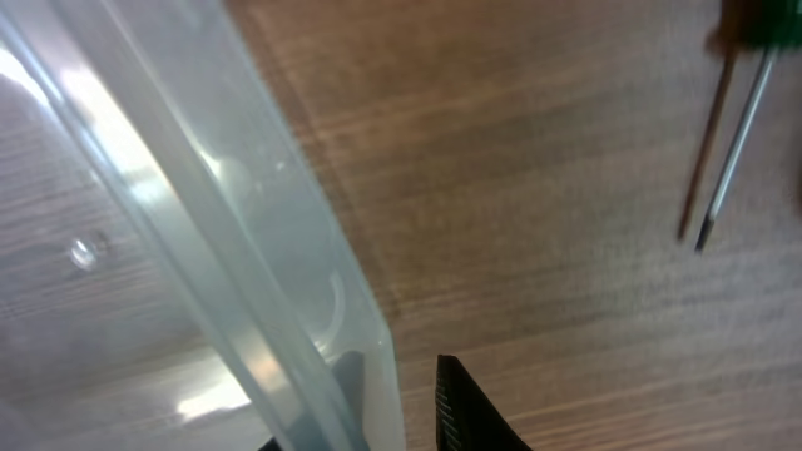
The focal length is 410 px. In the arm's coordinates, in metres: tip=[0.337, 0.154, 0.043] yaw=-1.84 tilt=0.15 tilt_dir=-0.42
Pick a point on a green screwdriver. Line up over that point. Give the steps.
Green screwdriver: pixel (770, 33)
Going straight down, the gripper lands at: (394, 276)
Gap right in the picture ≈ 0.116 m
Gap up in the picture ≈ 0.083 m
Picture right, in the arm's axes = (cos(yaw), sin(yaw)) = (cos(-1.84), sin(-1.84)) = (-0.266, -0.964)
Picture up, in the arm's axes = (-sin(yaw), cos(yaw)) = (0.964, -0.266)
Move = gap right * picture right + gap up * picture up = 0.116 * (-0.266, -0.964) + 0.083 * (0.964, -0.266) = (0.049, -0.134) m
New position = tip + move = (0.337, 0.154) + (0.049, -0.134) = (0.386, 0.020) m
Distance to move = sqrt(0.049^2 + (-0.134)^2) = 0.143 m
Lined up to begin with (within 0.02 m)? 0.143 >= 0.02, so no
